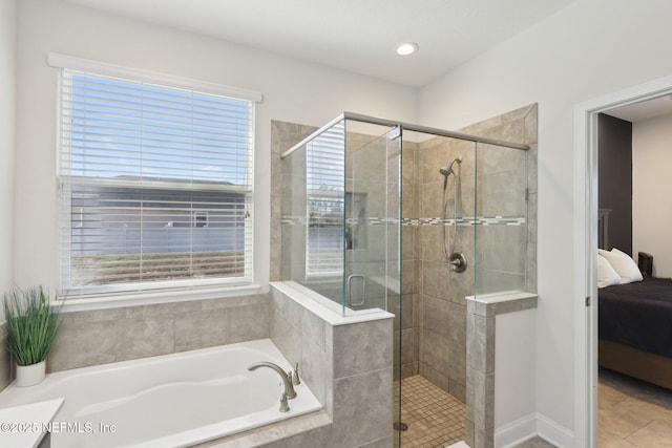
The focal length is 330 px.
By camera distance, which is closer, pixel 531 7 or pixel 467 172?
pixel 531 7

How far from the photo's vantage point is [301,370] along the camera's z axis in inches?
80.0

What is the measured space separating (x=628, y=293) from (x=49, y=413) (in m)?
4.20

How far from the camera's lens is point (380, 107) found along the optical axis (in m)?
3.12

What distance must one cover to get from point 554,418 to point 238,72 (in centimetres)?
326

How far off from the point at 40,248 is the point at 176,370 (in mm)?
1137

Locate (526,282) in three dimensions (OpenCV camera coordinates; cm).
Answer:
(132, 41, 228)

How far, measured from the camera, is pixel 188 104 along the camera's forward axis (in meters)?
2.39

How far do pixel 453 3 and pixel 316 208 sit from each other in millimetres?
1516

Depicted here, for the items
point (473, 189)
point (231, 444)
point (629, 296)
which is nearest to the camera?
point (231, 444)

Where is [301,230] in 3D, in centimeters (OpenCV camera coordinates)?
(-24, 5, 235)

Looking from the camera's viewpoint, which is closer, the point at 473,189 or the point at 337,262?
the point at 337,262

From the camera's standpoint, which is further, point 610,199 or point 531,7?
point 610,199

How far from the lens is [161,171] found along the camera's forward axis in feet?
7.57

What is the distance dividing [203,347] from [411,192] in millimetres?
2216

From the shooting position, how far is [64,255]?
6.79 ft

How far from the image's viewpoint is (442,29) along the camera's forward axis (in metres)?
2.30

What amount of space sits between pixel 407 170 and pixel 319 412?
222cm

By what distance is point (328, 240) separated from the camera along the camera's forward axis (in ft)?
6.50

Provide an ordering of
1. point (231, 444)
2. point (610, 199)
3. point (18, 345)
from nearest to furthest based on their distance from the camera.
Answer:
point (231, 444)
point (18, 345)
point (610, 199)

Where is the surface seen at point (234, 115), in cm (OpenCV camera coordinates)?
(-78, -84, 254)

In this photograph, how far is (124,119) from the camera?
2.21 meters

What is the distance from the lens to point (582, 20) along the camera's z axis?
1965mm
